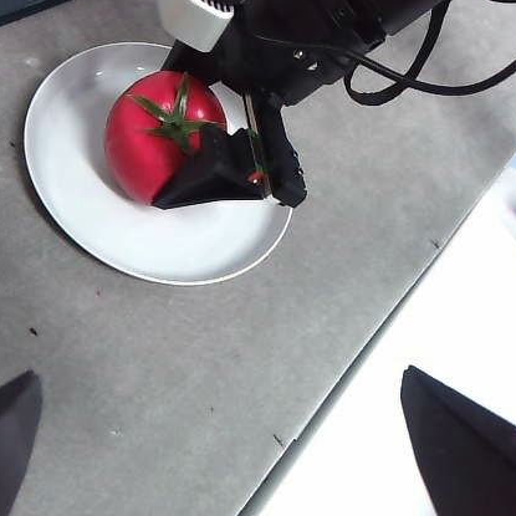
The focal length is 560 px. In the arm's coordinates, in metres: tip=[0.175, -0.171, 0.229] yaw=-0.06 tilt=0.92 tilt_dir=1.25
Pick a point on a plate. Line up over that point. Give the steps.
Plate: at (204, 244)
Spot straight below the gripper: (98, 497)
Offset right in the image ~ 0.053 m
Offset up in the image ~ 0.155 m
Image right, in the arm's axes = (cos(yaw), sin(yaw)) = (cos(-0.06), sin(-0.06)) = (0.998, -0.060)
Image up, in the arm's axes = (-sin(yaw), cos(yaw)) = (0.060, 0.998)
Move = offset right * image right + offset up * image up = 0.053 * (0.998, -0.060) + 0.155 * (0.060, 0.998) = (0.062, 0.152) m
Goal = tip + move = (0.175, -0.171) + (0.062, 0.152) = (0.237, -0.019) m
Length of the move = sqrt(0.062**2 + 0.152**2) = 0.164 m
Lined up already (within 0.02 m)? 0.164 >= 0.02, so no
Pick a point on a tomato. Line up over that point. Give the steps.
Tomato: at (154, 123)
Spot straight below the gripper: (98, 497)
Offset right in the image ~ 0.003 m
Offset up in the image ~ 0.197 m
Image right, in the arm's axes = (cos(yaw), sin(yaw)) = (cos(-0.06), sin(-0.06)) = (0.998, -0.060)
Image up, in the arm's axes = (-sin(yaw), cos(yaw)) = (0.060, 0.998)
Move = offset right * image right + offset up * image up = 0.003 * (0.998, -0.060) + 0.197 * (0.060, 0.998) = (0.015, 0.196) m
Goal = tip + move = (0.175, -0.171) + (0.015, 0.196) = (0.190, 0.025) m
Length of the move = sqrt(0.015**2 + 0.196**2) = 0.197 m
Lined up already (within 0.02 m)? 0.197 >= 0.02, so no
